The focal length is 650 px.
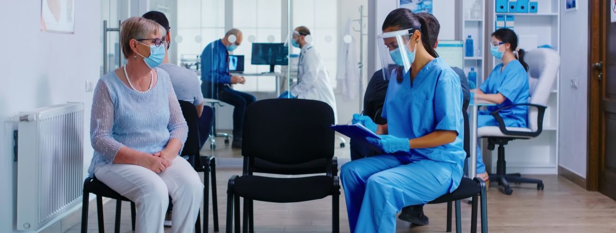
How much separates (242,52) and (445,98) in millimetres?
3490

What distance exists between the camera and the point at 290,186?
9.53 feet

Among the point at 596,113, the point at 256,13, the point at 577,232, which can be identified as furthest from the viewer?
the point at 256,13

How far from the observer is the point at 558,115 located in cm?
553

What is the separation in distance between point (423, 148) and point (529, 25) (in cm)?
345

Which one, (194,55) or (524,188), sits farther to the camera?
(194,55)

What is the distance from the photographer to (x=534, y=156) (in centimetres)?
580

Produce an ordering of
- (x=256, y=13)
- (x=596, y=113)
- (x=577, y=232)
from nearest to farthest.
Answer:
(x=577, y=232) → (x=596, y=113) → (x=256, y=13)

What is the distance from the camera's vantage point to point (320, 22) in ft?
19.2

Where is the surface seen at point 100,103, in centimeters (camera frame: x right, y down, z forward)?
(-90, -5, 281)

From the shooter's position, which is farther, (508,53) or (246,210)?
(508,53)

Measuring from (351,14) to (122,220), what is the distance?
2.90 metres

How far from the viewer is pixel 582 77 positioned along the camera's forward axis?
4.98m

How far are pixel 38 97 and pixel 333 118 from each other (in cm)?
149

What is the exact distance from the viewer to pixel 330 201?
4449 mm

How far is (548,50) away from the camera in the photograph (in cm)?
489

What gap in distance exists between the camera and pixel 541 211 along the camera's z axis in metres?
4.20

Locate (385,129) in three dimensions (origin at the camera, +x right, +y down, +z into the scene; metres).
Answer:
(0.37, 0.06, 3.09)

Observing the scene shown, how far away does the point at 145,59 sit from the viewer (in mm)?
2906

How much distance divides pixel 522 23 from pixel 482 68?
538mm

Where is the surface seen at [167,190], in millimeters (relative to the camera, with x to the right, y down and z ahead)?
(-599, 314, 2773)

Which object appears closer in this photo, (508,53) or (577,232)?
(577,232)

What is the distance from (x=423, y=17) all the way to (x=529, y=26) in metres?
3.25
